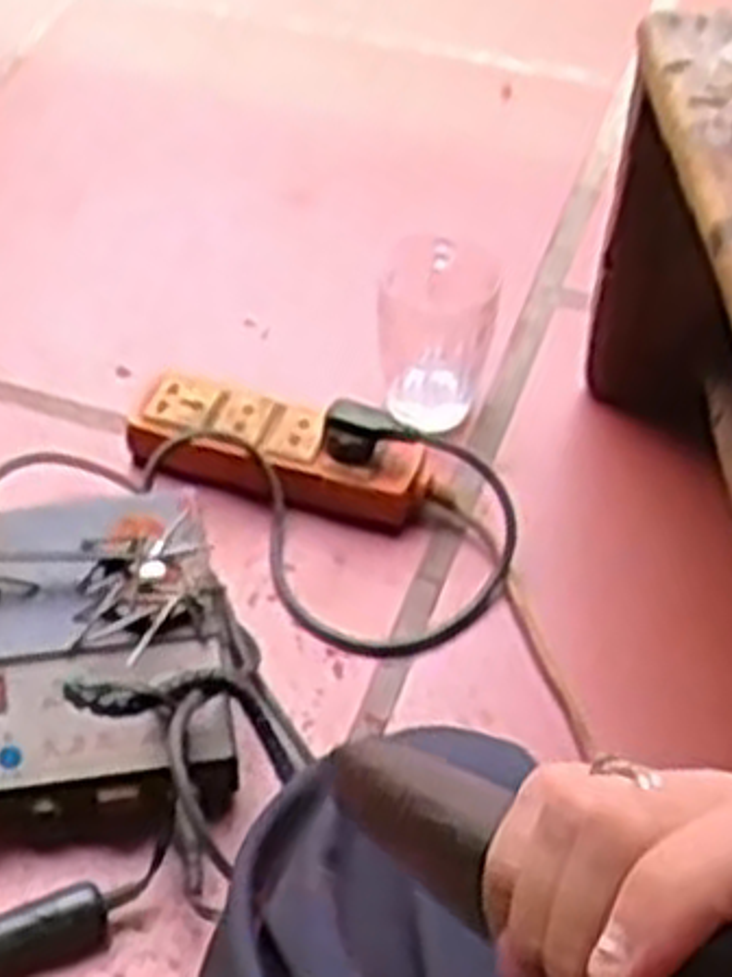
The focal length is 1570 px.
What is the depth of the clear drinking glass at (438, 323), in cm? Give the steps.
Endpoints: (449, 238), (415, 427)
True size ≈ 12.6 cm
Apparent size = √((449 - 415)² + (427 - 238)²) = 192 px
Depth = focal length · true size / apparent size = 1570 · 12.6 / 192 = 103.0 cm
